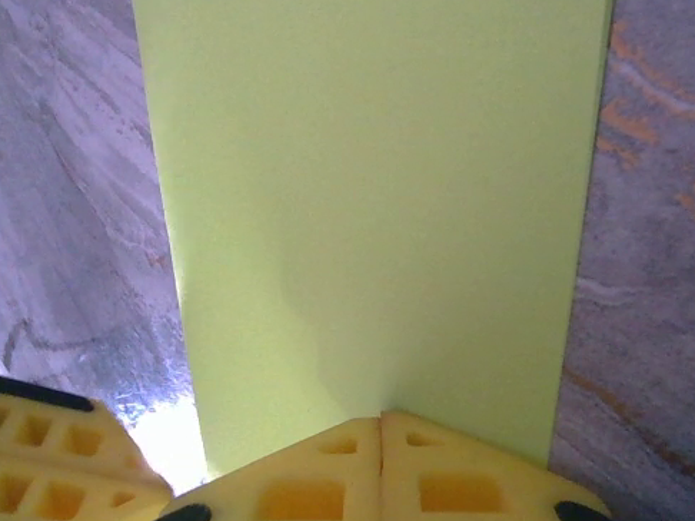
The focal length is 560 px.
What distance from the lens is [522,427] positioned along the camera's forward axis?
7.4cm

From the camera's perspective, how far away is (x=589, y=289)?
6.1 cm

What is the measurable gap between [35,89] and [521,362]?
18.4cm

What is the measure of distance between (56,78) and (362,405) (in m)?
0.138

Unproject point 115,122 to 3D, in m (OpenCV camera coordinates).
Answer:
(-0.060, -0.036, 0.145)

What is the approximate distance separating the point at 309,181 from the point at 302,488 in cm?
4.7

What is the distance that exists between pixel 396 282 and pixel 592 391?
31 mm

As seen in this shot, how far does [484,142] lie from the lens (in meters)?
0.066

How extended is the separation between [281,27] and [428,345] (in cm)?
5.4

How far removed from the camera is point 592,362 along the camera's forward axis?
0.209ft

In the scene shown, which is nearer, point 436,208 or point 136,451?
point 436,208

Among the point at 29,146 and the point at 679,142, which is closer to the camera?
the point at 679,142

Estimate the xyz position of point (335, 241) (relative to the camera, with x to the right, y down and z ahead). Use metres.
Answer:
(-0.002, -0.003, 0.092)

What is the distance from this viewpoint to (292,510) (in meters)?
0.075

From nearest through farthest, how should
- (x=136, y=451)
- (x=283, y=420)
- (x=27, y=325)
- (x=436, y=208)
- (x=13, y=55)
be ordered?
(x=436, y=208), (x=283, y=420), (x=136, y=451), (x=13, y=55), (x=27, y=325)

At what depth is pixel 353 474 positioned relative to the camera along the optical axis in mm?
72

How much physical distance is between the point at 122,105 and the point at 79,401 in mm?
90

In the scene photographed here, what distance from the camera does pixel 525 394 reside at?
0.072 meters

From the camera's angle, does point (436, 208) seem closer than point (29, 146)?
Yes

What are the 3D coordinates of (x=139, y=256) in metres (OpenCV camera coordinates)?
(-0.057, -0.001, 0.158)

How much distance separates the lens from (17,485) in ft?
0.483

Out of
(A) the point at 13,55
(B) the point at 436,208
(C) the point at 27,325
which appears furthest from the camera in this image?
(C) the point at 27,325

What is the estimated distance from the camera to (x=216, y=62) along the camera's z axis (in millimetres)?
103
